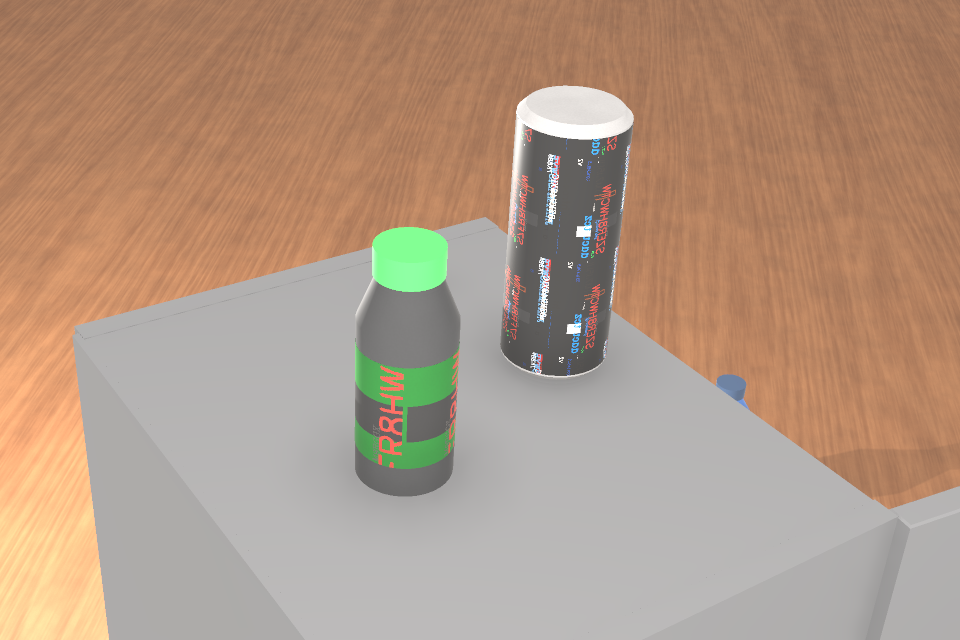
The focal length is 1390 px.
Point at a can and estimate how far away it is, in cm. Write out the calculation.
Position in the image: (564, 229)
Edges: (556, 379), (577, 86)
Apparent span = sqrt((577 - 556)^2 + (379 - 86)^2) = 294 px
Physical span ≈ 14.0 cm
Distance = focal length * physical span / apparent span = 1390 * 14.0 / 294 = 66.2 cm
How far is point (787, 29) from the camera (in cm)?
280.1
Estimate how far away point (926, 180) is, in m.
2.220
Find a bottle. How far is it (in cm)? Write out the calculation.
Position in the image: (406, 366)
Edges: (408, 227), (408, 496)
Apparent span = 496 - 227 = 269 px
Physical span ≈ 11.7 cm
Distance = focal length * physical span / apparent span = 1390 * 11.7 / 269 = 60.5 cm
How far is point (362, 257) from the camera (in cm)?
77.0
